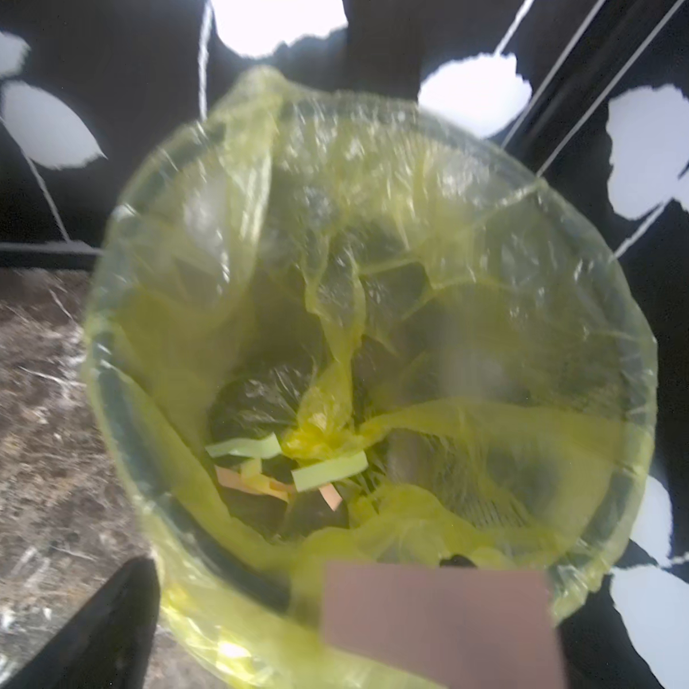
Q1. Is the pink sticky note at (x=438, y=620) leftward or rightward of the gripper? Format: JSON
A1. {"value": "right"}

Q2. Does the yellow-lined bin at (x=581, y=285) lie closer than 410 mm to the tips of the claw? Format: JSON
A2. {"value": true}

